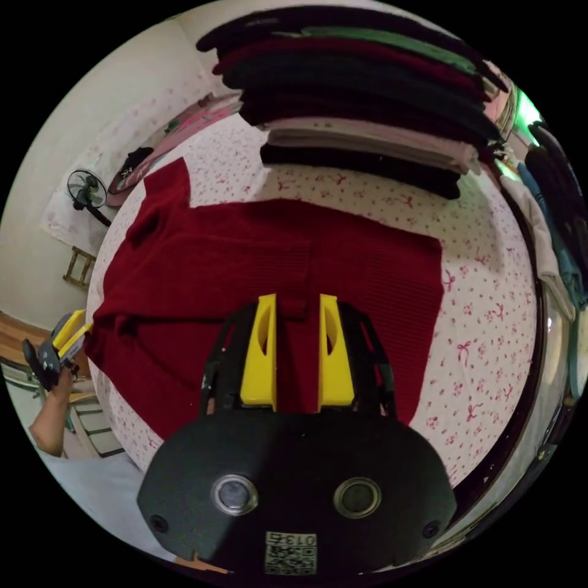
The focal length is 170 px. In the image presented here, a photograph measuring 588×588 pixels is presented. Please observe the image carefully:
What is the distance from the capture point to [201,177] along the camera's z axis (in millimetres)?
324

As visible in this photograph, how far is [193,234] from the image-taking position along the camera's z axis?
0.808 ft

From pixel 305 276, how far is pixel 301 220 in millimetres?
79

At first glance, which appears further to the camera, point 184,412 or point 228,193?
point 228,193

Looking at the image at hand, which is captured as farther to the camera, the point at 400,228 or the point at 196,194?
the point at 196,194

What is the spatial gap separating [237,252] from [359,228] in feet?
0.53

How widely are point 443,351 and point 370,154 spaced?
0.30 m

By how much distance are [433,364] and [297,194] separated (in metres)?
0.30

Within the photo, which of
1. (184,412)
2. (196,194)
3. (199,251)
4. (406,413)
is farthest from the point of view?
(196,194)

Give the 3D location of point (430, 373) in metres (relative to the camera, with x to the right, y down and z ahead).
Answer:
(0.157, 0.086, 0.150)

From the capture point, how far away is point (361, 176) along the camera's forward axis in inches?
9.28

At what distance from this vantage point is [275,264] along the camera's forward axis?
0.661 ft

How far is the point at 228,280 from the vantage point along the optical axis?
209 mm

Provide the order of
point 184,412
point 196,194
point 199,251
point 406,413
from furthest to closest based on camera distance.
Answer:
point 196,194 > point 199,251 > point 184,412 > point 406,413

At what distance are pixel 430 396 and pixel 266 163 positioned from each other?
46.1 cm

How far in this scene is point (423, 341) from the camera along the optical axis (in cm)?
15.4

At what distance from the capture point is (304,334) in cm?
17.6

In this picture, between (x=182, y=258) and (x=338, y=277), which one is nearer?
(x=338, y=277)

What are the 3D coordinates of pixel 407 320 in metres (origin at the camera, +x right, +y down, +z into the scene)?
(0.120, 0.023, 0.161)

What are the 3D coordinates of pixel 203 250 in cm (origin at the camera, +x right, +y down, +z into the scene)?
(-13.8, -7.4, 23.2)

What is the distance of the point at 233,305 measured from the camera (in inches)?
7.80

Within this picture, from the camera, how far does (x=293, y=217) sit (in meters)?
0.21

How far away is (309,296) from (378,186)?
21.9 cm
